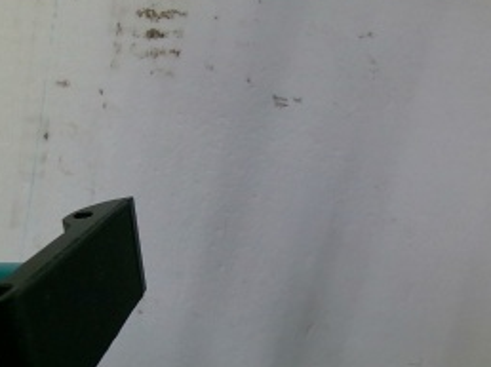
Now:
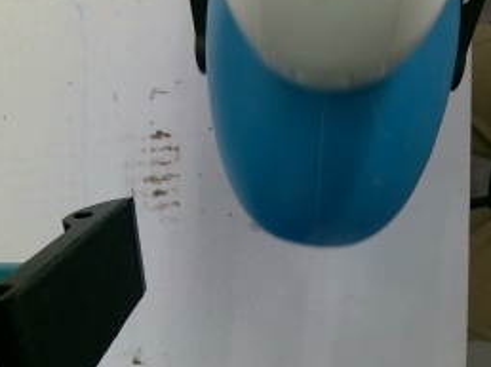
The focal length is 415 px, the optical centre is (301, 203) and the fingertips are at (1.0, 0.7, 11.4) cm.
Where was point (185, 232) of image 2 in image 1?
[181, 95]
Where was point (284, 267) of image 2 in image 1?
[310, 163]
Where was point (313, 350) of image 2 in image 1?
[328, 285]
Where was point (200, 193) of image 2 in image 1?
[212, 42]
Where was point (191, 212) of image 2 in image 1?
[194, 67]
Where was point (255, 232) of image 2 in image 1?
[279, 110]
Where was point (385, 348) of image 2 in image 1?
[428, 299]
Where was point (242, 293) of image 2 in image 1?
[246, 191]
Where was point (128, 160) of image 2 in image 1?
out of view
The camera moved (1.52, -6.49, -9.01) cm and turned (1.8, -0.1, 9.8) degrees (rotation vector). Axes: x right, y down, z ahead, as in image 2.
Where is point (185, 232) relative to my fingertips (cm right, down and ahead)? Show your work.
In image 1: (181, 95)
Lens distortion: small
With the camera's turn undone = (181, 95) rotated by (-1.8, 0.1, -9.8) degrees = (167, 131)
Shift in y = 131 - 232 = -101 px
Pixels from centre = 131 - 203 = -72 px
Depth = (focal length · move down - pixels from centre · move ahead) / shift = (415 · (-6.49) - (-72) · (-9.01)) / (-101) = (-2693.35 - 648.72) / (-101) = -3342.07 / (-101) = 33.1 cm
Right of the camera = (x - centre x) · depth / focal length = (185 - 301) · 33.1 / 415 = -9.3 cm
Down from the camera = (y - centre y) · depth / focal length = (232 - 203) · 33.1 / 415 = 2.3 cm
Offset = (right, down, depth) - fingertips = (-9.3, 2.3, 33.1) - (1.0, 0.7, 11.4) = (-10.3, 1.6, 21.7) cm
Between the fingers? no
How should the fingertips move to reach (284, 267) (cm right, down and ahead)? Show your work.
In image 1: (310, 163)
Lens distortion: small
With the camera's turn undone = (310, 163) rotated by (-1.8, 0.1, -9.8) degrees = (305, 175)
Shift in y = 175 - 267 = -92 px
Pixels from centre = 175 - 203 = -28 px
Depth = (focal length · move down - pixels from centre · move ahead) / shift = (415 · (-6.49) - (-28) · (-9.01)) / (-92) = (-2693.35 - 252.28) / (-92) = -2945.63 / (-92) = 32.0 cm
Right of the camera = (x - centre x) · depth / focal length = (284 - 301) · 32.0 / 415 = -1.3 cm
Down from the camera = (y - centre y) · depth / focal length = (267 - 203) · 32.0 / 415 = 4.9 cm
Offset = (right, down, depth) - fingertips = (-1.3, 4.9, 32.0) - (1.0, 0.7, 11.4) = (-2.3, 4.2, 20.6) cm
Between the fingers? no
